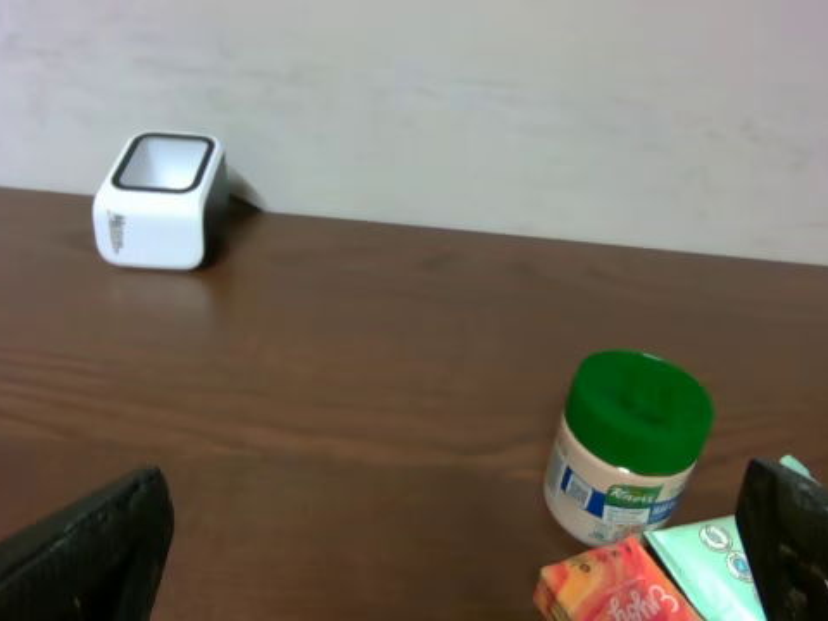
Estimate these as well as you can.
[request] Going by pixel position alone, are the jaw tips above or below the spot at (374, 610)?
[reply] Above.
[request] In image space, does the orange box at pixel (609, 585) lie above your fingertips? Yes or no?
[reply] No.
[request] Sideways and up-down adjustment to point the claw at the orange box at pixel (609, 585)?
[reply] Right: 0.069 meters, then down: 0.134 meters.
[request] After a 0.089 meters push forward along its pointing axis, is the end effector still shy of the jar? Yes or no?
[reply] Yes.
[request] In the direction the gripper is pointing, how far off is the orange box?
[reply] 0.094 meters.
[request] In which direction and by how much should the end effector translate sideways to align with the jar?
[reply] Right: 0.088 meters.
